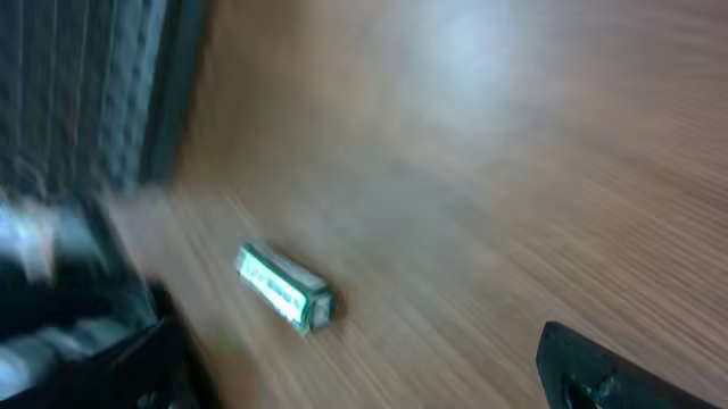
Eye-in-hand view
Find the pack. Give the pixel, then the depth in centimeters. (284, 289), 28.5 cm
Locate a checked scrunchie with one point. Not in this picture
